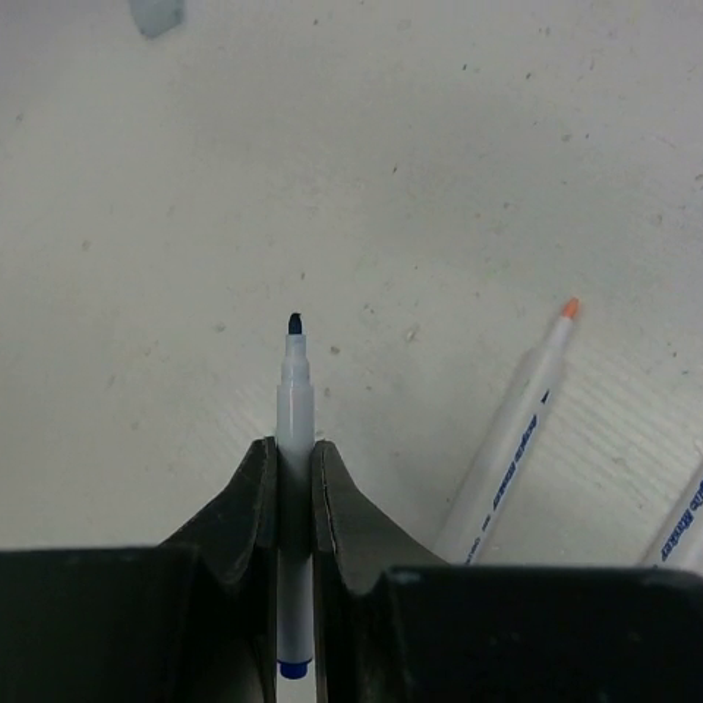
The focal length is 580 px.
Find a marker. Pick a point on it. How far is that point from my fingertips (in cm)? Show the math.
Where the fingertips would meet: at (294, 430), depth ≈ 14.9 cm
Marker: at (514, 428), depth ≈ 19.2 cm
Forward = object depth - fingertip depth = 19.2 - 14.9 = 4.3 cm
Right of the fingertips ≈ 7.3 cm
Down from the fingertips ≈ 0.5 cm
Total distance = √(forward² + right² + down²) = √(4.3² + 7.3² + 0.5²) = 8.5 cm
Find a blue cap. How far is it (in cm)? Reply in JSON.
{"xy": [290, 670], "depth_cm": 12.2}
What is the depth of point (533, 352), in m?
0.194
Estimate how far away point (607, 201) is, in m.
0.193
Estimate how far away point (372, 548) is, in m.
0.079
